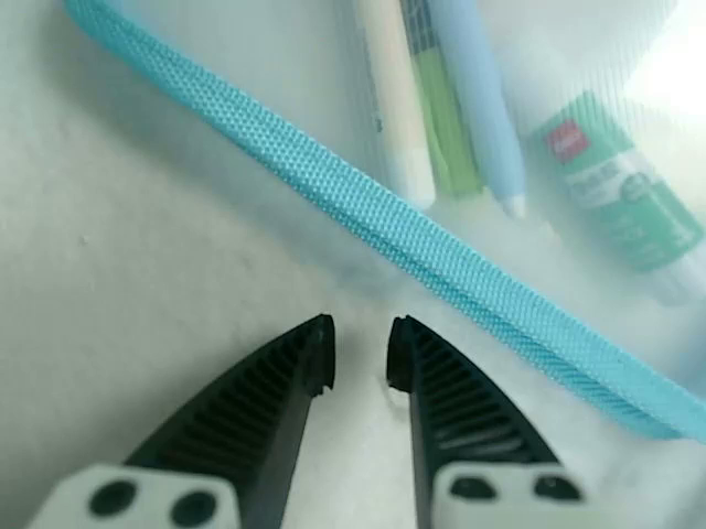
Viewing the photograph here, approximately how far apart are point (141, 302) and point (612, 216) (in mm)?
143

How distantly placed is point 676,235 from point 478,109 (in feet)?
0.232

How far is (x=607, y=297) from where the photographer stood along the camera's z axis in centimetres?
16.0

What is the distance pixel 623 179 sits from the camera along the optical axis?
0.150 m

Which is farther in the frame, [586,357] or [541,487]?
[586,357]

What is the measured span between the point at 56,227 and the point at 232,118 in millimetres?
59

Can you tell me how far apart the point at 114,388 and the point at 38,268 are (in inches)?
1.56

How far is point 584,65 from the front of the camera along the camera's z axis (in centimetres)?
16.1

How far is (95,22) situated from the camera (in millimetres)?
139

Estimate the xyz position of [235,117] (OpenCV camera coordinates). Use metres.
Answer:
(-0.035, -0.041, 0.137)

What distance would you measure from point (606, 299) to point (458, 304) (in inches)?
2.01

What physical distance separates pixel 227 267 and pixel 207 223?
0.014m

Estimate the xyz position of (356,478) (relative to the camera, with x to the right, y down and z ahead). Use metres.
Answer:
(-0.002, 0.064, 0.148)

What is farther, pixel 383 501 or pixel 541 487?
pixel 383 501

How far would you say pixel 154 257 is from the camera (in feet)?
0.472

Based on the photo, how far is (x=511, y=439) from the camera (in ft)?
0.294

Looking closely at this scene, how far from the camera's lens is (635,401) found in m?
0.146

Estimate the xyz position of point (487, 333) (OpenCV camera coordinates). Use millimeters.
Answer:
(39, 21, 155)

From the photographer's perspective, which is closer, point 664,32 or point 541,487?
point 541,487

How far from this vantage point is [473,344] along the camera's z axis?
156 millimetres

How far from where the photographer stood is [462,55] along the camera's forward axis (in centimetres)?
14.5
